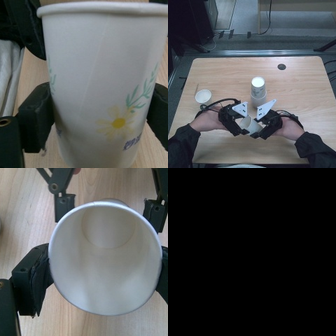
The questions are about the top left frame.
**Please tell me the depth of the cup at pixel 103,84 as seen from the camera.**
Around 2.4 in

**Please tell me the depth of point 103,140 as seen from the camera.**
Around 2.9 in

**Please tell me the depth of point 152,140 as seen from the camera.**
Around 5.8 in

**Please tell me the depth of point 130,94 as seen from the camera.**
Around 2.5 in

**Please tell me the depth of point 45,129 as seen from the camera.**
Around 3.0 in

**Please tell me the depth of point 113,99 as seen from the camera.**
Around 2.5 in

